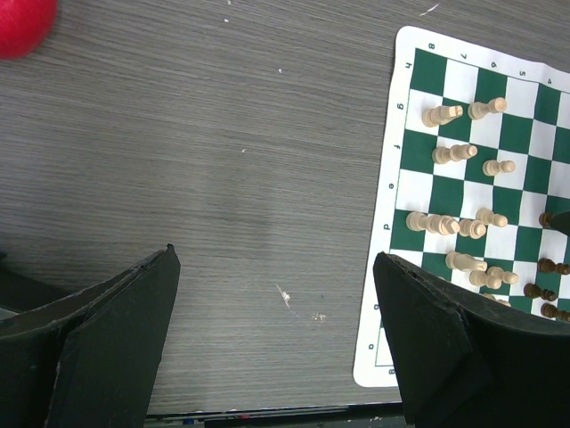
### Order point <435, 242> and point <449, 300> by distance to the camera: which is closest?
Point <449, 300>.

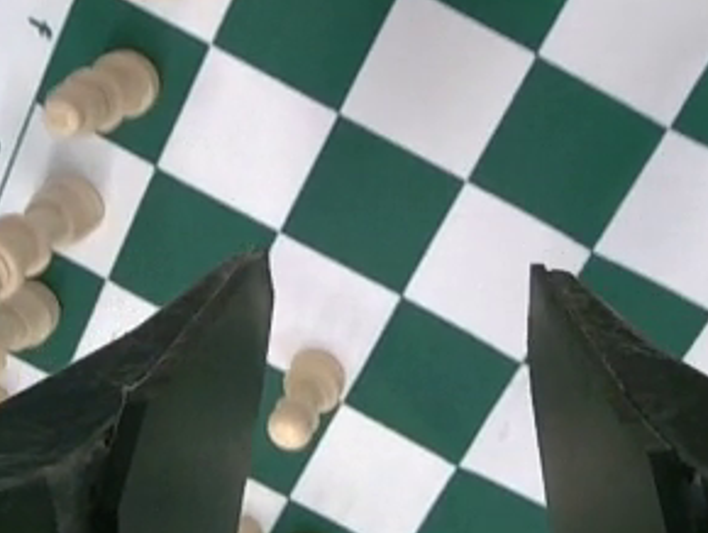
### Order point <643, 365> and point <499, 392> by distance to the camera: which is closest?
Point <643, 365>.

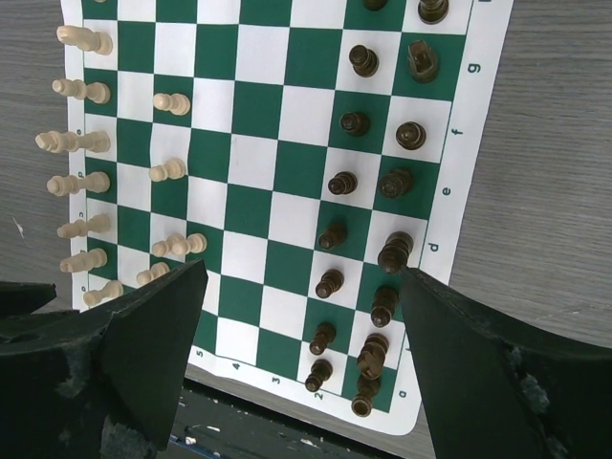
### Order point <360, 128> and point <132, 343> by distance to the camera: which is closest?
Point <132, 343>.

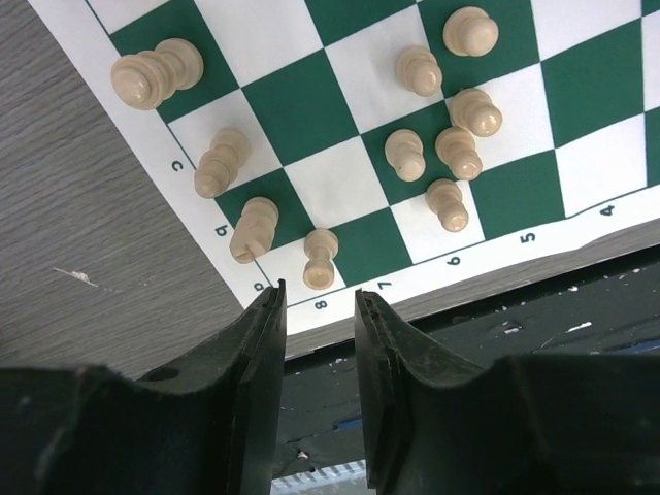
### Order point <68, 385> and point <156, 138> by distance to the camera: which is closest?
Point <68, 385>.

